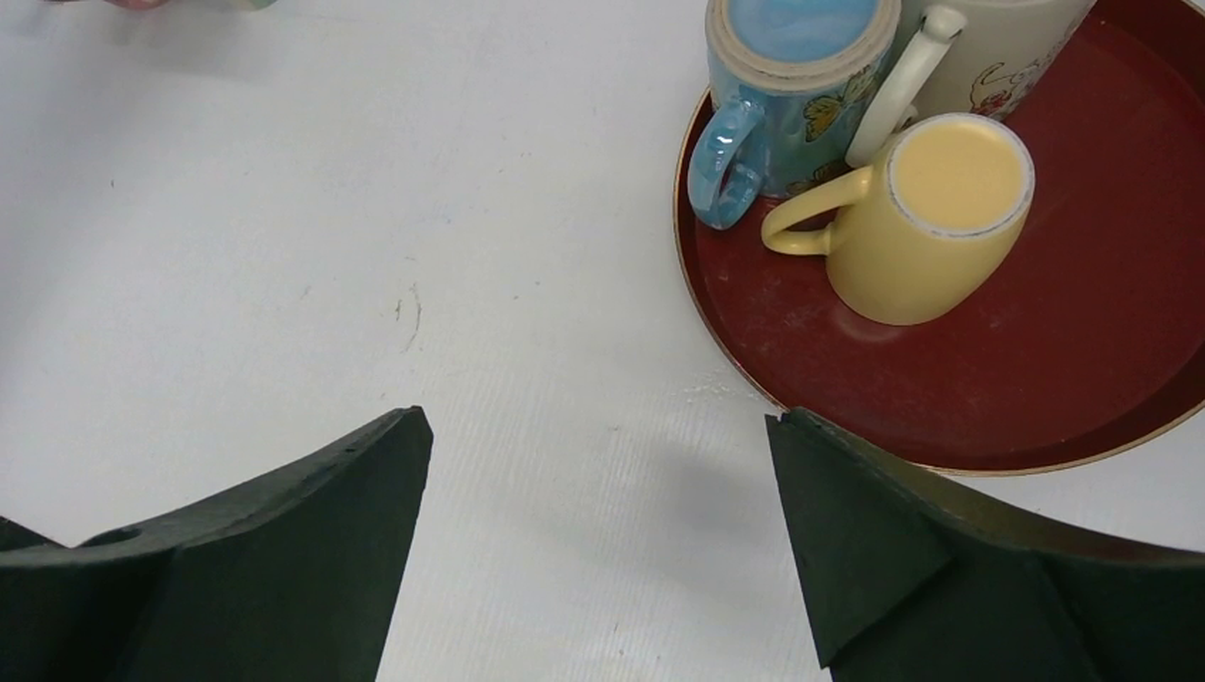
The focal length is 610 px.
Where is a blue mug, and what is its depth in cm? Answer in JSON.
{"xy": [787, 84], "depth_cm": 26.4}
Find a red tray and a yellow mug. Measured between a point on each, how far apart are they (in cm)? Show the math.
Red tray: at (1082, 370), depth: about 31.2 cm
Yellow mug: at (939, 212), depth: about 24.6 cm
Offset across the image: about 13.3 cm
Depth offset = 31.2 - 24.6 = 6.6 cm
Total distance = sqrt(offset across the image^2 + depth offset^2) = sqrt(13.3^2 + 6.6^2) = 14.8 cm
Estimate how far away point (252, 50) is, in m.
0.50
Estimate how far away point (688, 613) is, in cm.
33.6
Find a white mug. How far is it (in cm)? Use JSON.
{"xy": [993, 44], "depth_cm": 27.1}
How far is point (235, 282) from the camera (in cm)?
45.8
